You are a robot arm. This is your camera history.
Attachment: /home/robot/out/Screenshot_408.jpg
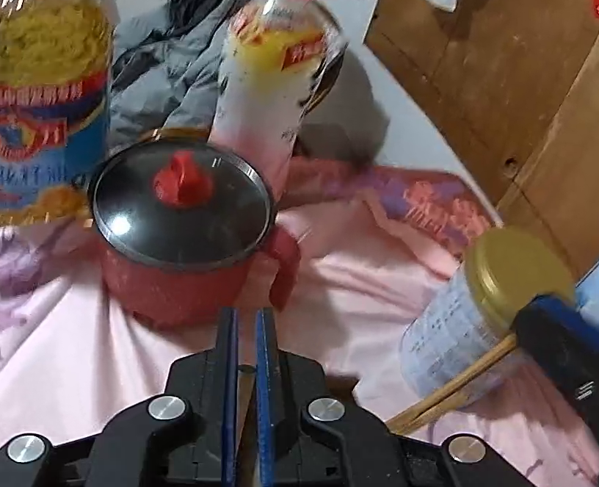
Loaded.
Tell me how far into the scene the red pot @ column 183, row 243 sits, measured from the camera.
0.361 m
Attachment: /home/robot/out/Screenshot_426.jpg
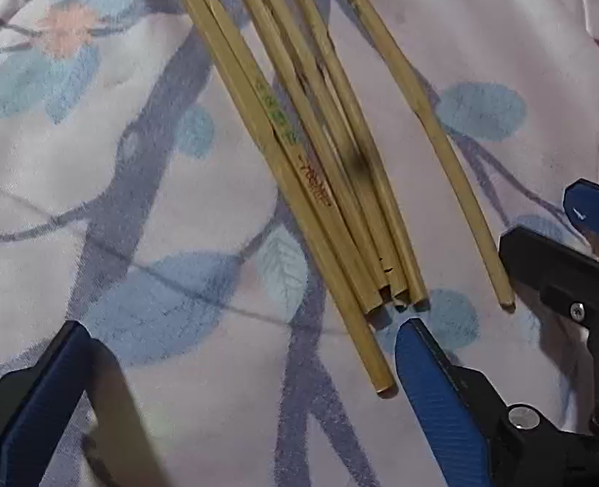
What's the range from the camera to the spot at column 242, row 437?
0.117 m
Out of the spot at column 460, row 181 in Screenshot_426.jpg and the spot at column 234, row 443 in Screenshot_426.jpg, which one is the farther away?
The spot at column 460, row 181 in Screenshot_426.jpg
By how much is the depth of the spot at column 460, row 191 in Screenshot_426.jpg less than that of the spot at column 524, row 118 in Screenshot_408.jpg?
0.548 m
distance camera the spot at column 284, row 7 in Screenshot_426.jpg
0.155 m
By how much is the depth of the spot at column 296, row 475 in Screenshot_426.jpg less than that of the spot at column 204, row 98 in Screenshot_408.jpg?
0.776 m
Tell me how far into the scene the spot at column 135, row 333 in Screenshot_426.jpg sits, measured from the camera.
0.118 m
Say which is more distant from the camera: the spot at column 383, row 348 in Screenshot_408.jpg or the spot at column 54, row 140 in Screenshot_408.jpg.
The spot at column 383, row 348 in Screenshot_408.jpg
